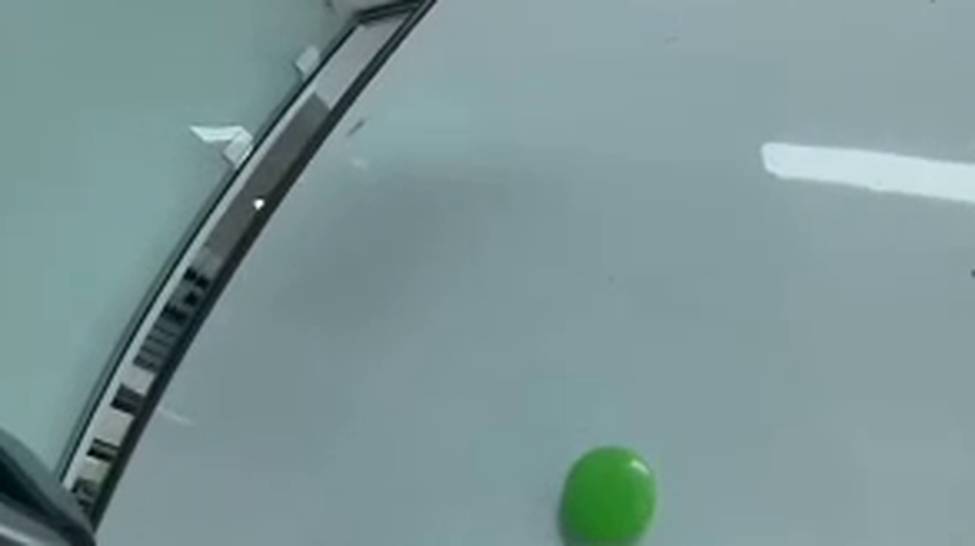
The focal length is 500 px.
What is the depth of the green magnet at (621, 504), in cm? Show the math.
Physical size ≈ 3.3 cm
Edge pixels: (560, 504), (660, 504)
Size in pixels = 660 - 560 = 100 px
Depth = focal length × physical size / size in pixels = 500 × 3.3 / 100 = 16.5 cm
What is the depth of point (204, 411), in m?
0.28
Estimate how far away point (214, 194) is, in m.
1.22
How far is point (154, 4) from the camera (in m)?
0.94
